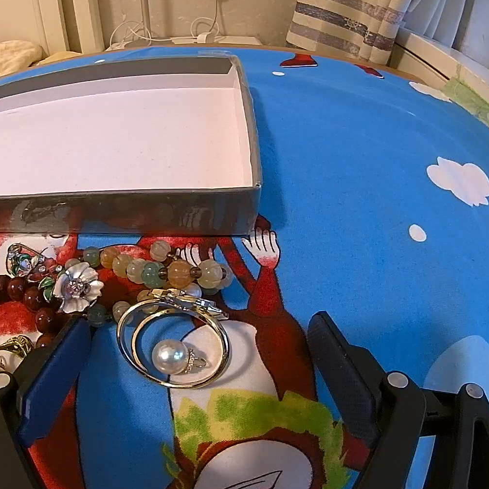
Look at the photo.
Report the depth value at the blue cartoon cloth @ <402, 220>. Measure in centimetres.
Roughly 15.0cm from the viewpoint.
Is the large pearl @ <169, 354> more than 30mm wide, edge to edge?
no
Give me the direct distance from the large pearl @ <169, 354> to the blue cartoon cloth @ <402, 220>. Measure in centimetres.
About 14.9cm, straight-line.
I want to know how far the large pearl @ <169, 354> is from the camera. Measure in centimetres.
The camera is 10.1cm from the large pearl @ <169, 354>.
